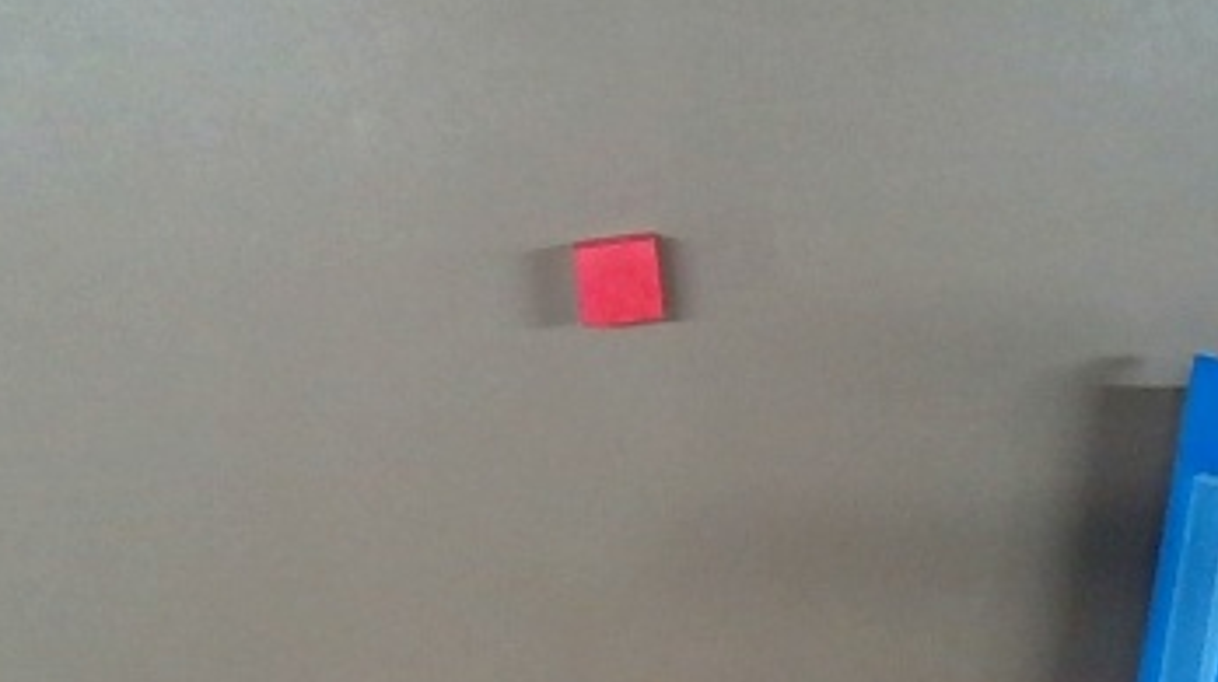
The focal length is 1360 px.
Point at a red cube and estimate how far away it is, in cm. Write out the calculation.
Pixel: (624, 267)
Endpoints: (575, 285), (662, 276)
Apparent span = √((662 − 575)² + (285 − 276)²) = 87 px
Real span ≈ 3.8 cm
Distance = focal length × real span / apparent span = 1360 × 3.8 / 87 = 59.4 cm
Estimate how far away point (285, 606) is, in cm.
63.7
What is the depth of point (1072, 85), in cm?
58.3
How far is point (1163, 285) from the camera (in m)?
0.596
